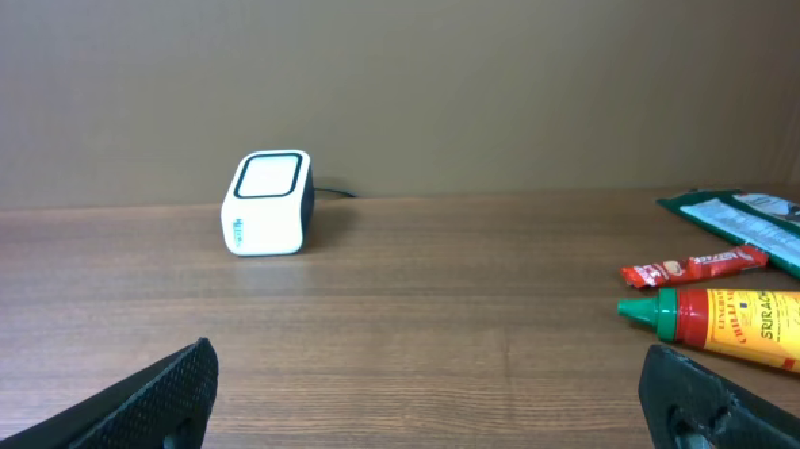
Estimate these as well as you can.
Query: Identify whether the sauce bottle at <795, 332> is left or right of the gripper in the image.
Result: right
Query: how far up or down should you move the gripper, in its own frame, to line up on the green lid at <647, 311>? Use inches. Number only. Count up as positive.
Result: -6.2
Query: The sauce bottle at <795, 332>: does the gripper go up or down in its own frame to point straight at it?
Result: down
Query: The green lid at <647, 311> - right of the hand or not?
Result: yes
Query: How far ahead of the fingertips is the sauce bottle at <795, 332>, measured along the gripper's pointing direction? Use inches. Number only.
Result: 6.7
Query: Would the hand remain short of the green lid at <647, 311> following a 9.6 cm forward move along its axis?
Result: yes
